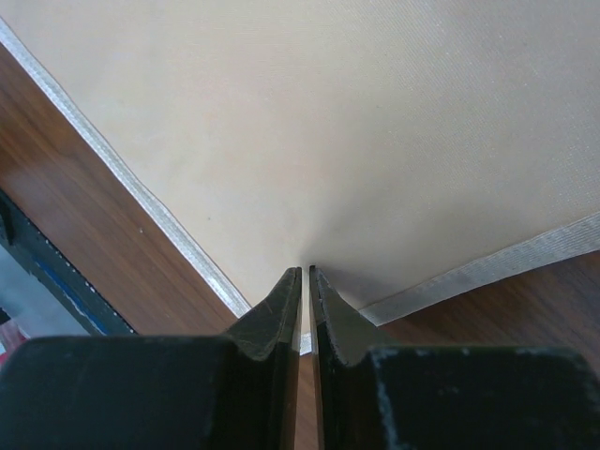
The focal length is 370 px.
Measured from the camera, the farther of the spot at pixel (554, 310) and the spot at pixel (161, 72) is the spot at pixel (161, 72).
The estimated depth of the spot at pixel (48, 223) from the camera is 12.6 inches.
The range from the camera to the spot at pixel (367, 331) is 3.3 inches.
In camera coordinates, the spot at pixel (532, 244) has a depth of 3.9 inches.
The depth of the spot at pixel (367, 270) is 5.3 inches.
